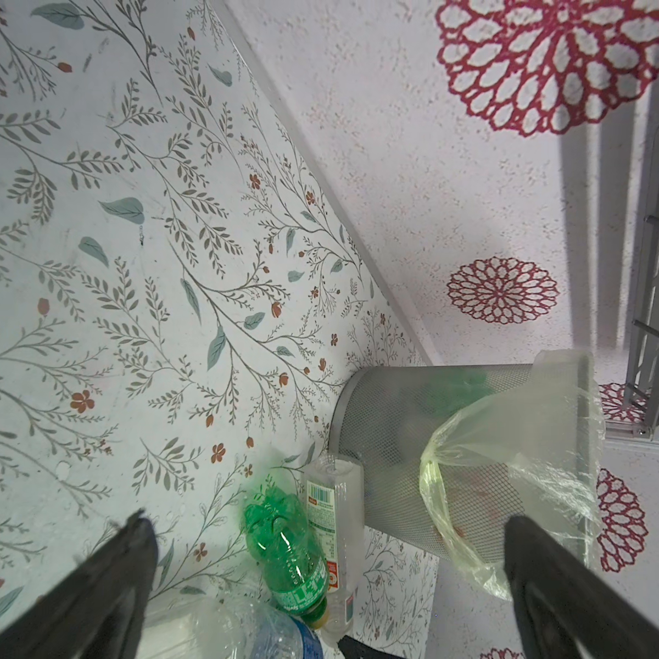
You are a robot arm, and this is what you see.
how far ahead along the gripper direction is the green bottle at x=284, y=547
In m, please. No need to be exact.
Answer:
About 0.16 m, forward only.
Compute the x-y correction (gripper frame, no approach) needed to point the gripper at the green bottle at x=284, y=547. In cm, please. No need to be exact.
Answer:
Move 5 cm to the left and 24 cm down.
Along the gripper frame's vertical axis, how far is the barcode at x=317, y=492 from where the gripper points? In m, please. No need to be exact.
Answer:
The gripper's vertical error to the barcode at x=317, y=492, expressed in its own frame, is 0.25 m down.
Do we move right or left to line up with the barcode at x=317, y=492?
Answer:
My answer: left.
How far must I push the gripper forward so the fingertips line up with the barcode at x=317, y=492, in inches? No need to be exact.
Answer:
Close to 9 in.
